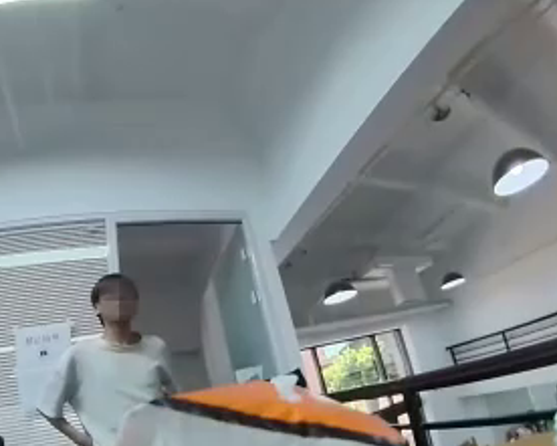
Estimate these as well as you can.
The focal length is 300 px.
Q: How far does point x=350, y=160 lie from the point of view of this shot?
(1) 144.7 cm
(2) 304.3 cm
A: (1)
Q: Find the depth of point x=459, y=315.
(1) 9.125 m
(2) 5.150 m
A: (2)
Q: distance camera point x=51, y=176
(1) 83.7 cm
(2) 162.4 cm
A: (2)
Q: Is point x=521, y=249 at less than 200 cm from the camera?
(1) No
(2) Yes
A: (1)
